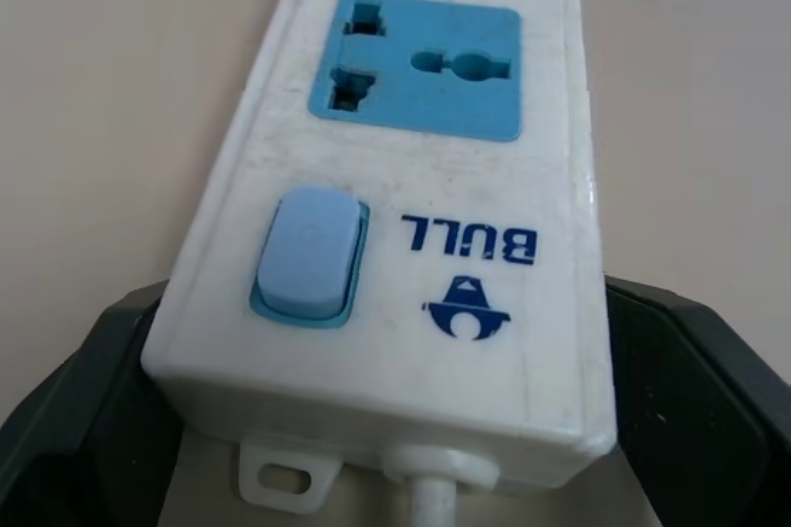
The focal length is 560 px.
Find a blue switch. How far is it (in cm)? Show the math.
Location: (313, 249)
Edges: (264, 246), (357, 266)
Span in pixels = sqrt((357 - 264)^2 + (266 - 246)^2) = 95 px
Physical span ≈ 1.3 cm
Depth = focal length * physical span / span in pixels = 560 * 1.3 / 95 = 7.7 cm
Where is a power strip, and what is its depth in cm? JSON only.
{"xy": [385, 299], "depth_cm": 7.3}
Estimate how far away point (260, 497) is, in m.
0.086
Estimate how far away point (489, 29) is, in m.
0.101
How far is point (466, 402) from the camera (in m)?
0.066
